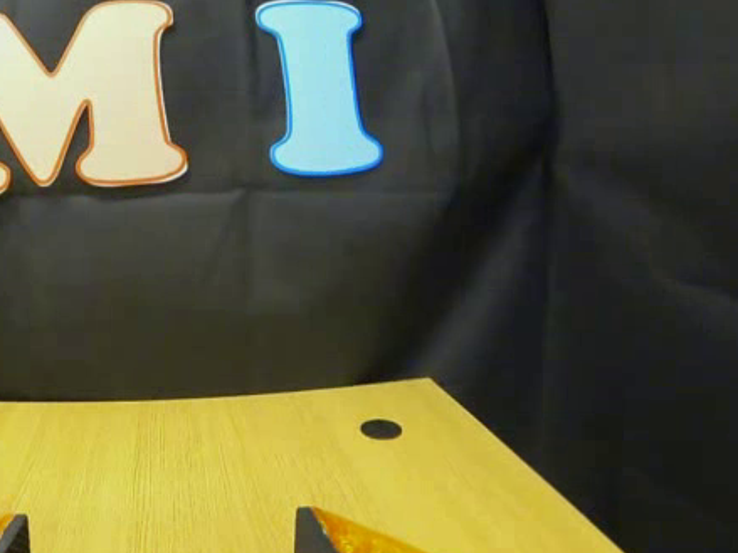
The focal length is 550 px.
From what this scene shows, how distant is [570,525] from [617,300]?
1.520ft

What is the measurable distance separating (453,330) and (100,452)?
583mm

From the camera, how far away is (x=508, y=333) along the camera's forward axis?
921 mm

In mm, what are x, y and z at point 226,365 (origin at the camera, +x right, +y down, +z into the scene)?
(-203, 148, 744)

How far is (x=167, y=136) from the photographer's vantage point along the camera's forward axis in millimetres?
649

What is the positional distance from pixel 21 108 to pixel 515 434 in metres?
1.045

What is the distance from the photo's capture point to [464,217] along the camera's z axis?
841mm

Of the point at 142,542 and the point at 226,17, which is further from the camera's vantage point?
the point at 226,17

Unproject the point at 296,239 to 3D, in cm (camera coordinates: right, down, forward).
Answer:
(-10.0, -5.8, 74.1)

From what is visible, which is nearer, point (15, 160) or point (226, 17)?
point (15, 160)

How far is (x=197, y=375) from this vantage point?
0.731m

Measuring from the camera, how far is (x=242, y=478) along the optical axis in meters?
0.549

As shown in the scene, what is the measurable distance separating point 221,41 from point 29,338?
0.553m

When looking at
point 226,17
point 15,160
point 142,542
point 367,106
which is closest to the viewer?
point 142,542

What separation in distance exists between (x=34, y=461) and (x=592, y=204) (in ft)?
3.039

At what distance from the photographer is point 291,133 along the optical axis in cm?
71.2

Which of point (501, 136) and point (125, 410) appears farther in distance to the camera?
point (501, 136)

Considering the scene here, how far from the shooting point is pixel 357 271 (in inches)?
30.98

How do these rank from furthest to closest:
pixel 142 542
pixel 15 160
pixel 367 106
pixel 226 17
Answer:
pixel 367 106 → pixel 226 17 → pixel 15 160 → pixel 142 542

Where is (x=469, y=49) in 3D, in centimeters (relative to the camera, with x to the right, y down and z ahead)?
(19.6, -40.6, 80.3)

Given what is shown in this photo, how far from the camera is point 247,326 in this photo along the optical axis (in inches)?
29.23

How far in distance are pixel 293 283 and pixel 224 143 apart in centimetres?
24.1

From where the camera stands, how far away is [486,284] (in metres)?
0.893
